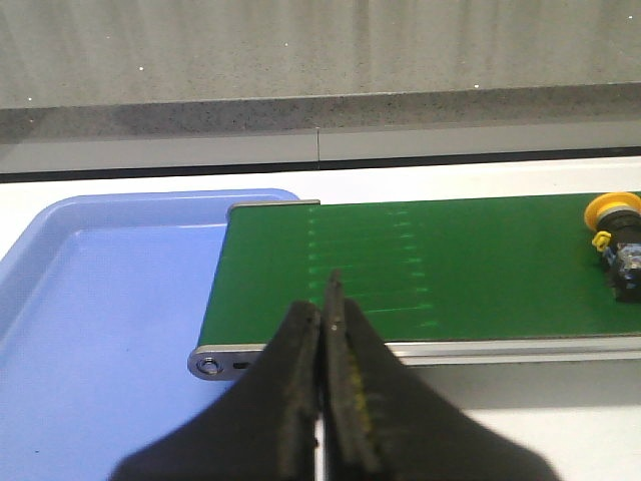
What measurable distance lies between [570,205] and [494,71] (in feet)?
0.766

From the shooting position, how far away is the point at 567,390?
0.346 meters

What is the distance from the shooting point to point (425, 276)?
0.346 metres

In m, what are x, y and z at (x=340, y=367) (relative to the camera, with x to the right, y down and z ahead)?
(0.003, 0.026, 0.087)

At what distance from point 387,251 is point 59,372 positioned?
26.3cm

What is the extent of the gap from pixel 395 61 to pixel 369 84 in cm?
8.0

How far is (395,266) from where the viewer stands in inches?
13.98

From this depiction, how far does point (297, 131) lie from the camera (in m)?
0.572

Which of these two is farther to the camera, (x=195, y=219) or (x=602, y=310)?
(x=195, y=219)

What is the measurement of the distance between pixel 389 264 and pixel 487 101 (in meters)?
0.281

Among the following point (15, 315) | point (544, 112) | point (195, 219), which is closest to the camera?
point (15, 315)

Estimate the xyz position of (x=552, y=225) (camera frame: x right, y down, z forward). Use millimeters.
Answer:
(179, 6, 383)

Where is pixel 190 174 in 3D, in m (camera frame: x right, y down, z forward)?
(-0.162, -0.054, 0.609)

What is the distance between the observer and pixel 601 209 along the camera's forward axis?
0.356 m

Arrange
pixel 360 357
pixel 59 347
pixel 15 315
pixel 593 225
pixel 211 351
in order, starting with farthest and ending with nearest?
1. pixel 15 315
2. pixel 59 347
3. pixel 593 225
4. pixel 211 351
5. pixel 360 357

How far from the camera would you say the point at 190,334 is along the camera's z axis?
0.397m

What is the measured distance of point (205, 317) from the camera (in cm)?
32.4

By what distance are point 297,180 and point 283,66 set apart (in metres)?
0.153

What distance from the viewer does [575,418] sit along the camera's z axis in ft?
1.080

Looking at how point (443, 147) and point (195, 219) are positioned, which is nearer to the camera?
point (195, 219)

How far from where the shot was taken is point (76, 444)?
0.325 metres

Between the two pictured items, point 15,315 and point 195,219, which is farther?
point 195,219

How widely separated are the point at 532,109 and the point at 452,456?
553 mm
